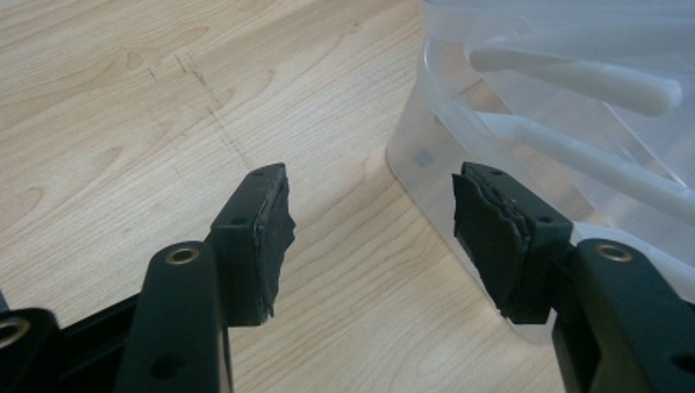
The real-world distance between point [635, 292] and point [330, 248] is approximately 17.6cm.
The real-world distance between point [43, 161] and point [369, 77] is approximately 22.4cm.
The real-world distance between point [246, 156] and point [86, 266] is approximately 11.3cm.
